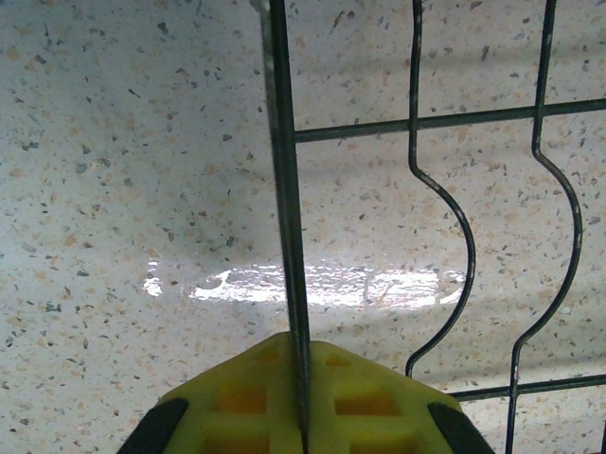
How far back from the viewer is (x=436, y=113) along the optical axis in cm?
12.1

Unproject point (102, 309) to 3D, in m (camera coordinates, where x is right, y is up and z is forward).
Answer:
(-0.072, -0.030, 0.131)

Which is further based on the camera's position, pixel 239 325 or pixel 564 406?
pixel 564 406

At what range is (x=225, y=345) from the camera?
14.0cm

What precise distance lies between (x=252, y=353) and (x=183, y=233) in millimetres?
59

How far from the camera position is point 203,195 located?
0.122m

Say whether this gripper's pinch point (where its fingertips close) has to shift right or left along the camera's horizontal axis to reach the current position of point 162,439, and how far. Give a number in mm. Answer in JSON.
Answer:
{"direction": "left", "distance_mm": 22}

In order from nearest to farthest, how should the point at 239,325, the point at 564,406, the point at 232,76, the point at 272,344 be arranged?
the point at 272,344
the point at 232,76
the point at 239,325
the point at 564,406

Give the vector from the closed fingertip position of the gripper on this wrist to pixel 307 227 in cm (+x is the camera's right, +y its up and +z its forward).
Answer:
(0.0, 3.4, 3.5)

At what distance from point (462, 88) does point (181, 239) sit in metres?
0.106

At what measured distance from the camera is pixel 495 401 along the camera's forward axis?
160 mm

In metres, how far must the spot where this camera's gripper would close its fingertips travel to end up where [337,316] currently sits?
0.049

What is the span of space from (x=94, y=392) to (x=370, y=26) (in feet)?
0.537

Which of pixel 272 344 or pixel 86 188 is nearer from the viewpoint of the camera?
pixel 272 344

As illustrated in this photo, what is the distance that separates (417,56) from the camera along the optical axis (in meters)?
0.115

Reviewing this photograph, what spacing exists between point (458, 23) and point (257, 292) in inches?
4.36

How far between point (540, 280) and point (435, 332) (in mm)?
46

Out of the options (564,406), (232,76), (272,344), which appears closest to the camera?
(272,344)

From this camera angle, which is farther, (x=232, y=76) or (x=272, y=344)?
(x=232, y=76)

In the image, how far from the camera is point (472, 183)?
12.9 centimetres

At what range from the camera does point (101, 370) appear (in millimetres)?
139

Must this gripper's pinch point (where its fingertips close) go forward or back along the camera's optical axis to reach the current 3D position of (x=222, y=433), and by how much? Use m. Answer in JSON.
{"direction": "back", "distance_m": 0.035}

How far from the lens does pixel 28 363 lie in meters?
0.135

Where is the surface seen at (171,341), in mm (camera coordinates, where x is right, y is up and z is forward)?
(-49, -43, 138)

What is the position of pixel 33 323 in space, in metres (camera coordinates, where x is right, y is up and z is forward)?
(-0.096, -0.035, 0.131)

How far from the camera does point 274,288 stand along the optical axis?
0.135 metres

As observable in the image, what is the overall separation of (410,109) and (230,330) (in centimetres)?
10.1
